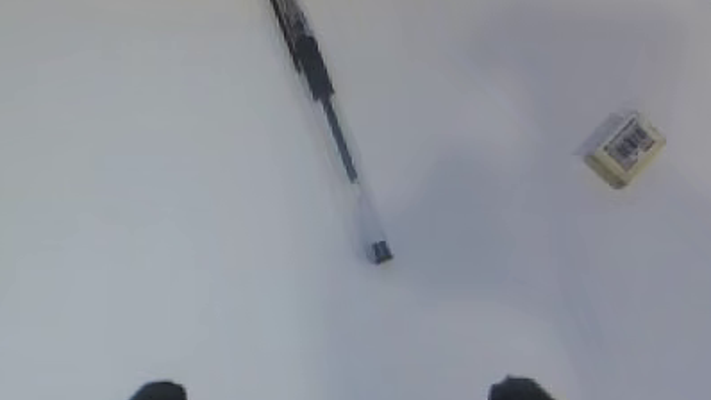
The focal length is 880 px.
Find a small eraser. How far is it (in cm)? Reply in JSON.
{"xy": [627, 150], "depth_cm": 41.8}
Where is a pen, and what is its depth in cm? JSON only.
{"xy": [293, 22], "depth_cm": 42.0}
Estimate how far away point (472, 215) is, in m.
0.413
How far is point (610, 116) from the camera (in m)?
0.434
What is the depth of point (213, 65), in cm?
41.6
